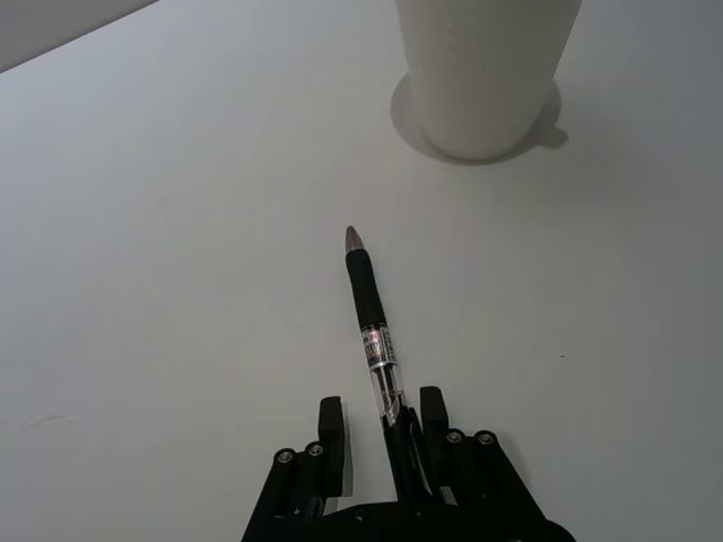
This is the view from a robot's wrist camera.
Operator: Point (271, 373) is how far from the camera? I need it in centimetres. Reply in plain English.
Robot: It's roughly 17.9 cm from the lens.
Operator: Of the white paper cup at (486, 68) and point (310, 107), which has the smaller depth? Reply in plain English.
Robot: The white paper cup at (486, 68) is closer.
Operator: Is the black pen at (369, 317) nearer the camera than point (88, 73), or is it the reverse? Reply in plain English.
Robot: The black pen at (369, 317), I think.
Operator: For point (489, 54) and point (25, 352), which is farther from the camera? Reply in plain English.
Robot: It would be point (25, 352).
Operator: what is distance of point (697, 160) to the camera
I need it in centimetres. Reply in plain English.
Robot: 19.7 cm from the camera.
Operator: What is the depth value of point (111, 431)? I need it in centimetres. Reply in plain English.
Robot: Its depth is about 17.6 cm.
